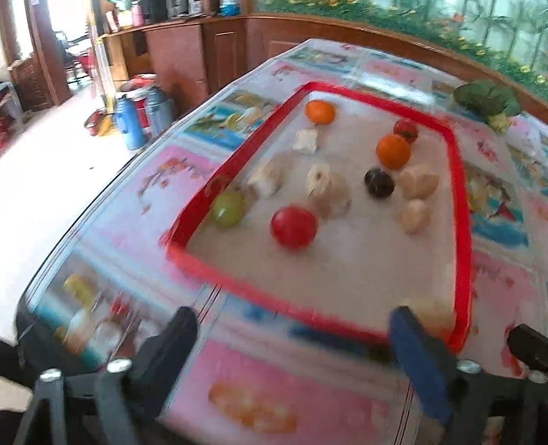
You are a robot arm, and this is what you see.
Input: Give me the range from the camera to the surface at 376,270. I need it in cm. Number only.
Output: 18.4
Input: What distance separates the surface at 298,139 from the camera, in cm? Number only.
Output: 25.7
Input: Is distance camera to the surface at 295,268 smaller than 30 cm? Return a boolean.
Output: true
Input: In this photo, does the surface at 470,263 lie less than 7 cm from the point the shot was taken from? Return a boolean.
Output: false
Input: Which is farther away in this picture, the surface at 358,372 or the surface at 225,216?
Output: surface at 225,216
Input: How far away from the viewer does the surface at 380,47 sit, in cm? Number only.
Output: 101.2
